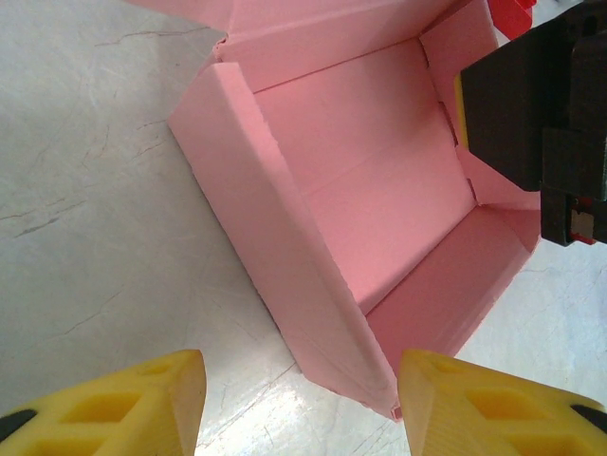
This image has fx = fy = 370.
1. The surface at x=409, y=396 and the surface at x=177, y=28: distance, in meters? Leave out the unit.
0.128
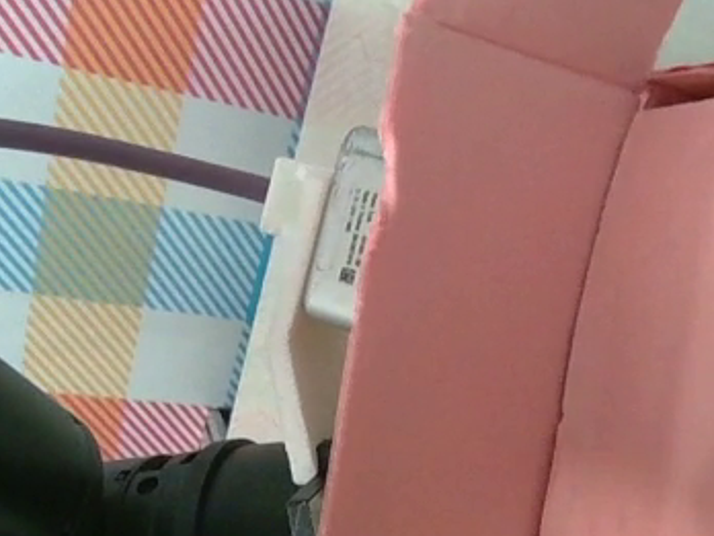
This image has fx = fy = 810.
2. The surface at x=659, y=500 and the surface at x=448, y=422: distance, in meters? Leave out the unit.
0.029
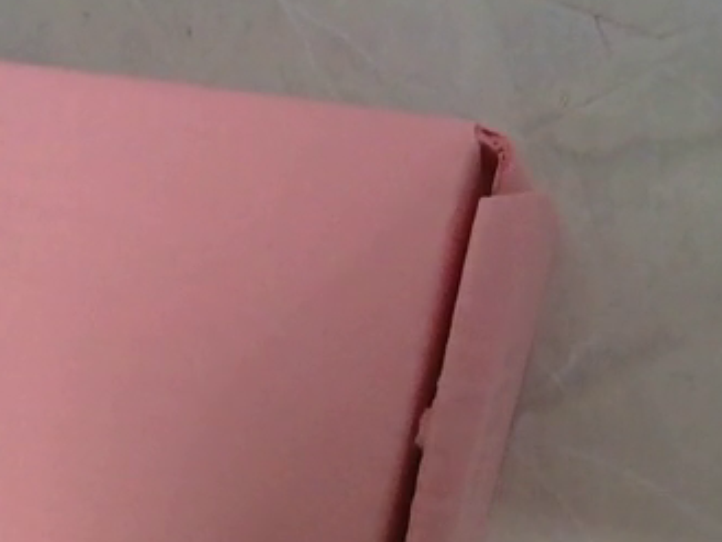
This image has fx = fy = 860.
3. The surface at x=549, y=66 and the surface at x=42, y=73: distance, in meters? Leave out the unit.
0.069
